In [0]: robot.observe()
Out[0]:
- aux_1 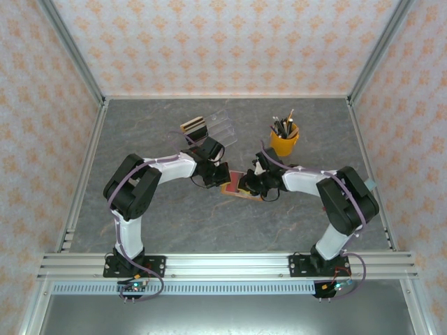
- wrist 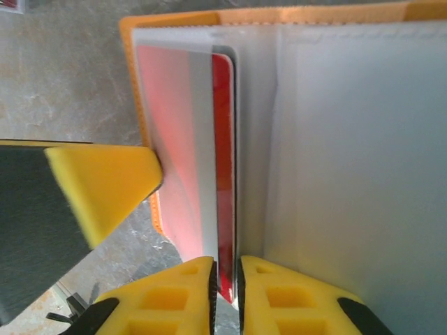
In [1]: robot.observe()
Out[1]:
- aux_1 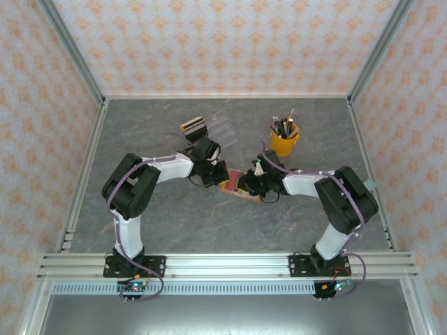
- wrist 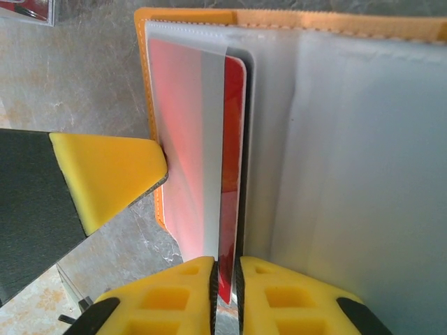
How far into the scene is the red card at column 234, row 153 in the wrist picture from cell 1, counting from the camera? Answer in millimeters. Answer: I'd estimate 73 mm.
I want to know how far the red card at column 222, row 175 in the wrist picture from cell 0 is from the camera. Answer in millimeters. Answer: Roughly 81 mm.
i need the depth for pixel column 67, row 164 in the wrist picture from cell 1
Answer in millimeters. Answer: Close to 86 mm.
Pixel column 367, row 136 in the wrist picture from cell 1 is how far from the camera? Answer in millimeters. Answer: 51 mm, roughly.
